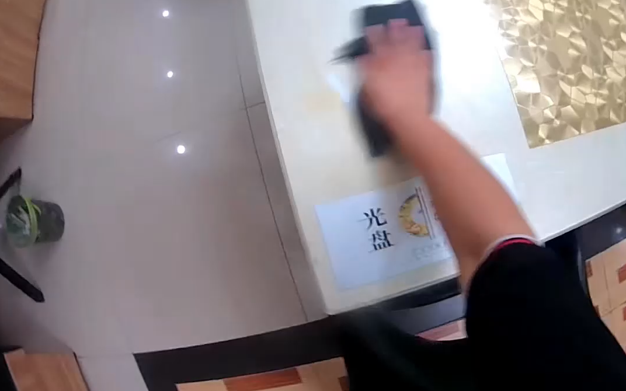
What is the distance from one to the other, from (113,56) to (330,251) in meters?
1.330

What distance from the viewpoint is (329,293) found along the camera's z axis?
47.9 centimetres

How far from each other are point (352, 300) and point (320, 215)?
12.5 cm

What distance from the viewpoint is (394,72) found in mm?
449

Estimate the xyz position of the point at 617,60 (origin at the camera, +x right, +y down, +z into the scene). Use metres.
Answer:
(0.549, -0.241, 0.442)

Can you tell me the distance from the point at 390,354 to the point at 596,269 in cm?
118.8

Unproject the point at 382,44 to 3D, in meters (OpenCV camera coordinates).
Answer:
(0.094, -0.210, 0.463)

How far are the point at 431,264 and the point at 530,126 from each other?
0.255m

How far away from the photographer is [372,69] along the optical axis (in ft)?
1.507

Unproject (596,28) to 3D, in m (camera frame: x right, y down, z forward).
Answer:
(0.518, -0.306, 0.454)

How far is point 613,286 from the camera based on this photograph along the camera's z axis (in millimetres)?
1105

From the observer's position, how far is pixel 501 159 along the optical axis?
18.23 inches

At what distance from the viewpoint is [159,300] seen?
154.8 cm

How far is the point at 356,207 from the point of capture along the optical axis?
486 mm

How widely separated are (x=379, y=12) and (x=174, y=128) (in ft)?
3.675

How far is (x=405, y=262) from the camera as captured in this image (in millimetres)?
472

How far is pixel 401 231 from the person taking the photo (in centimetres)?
47.5
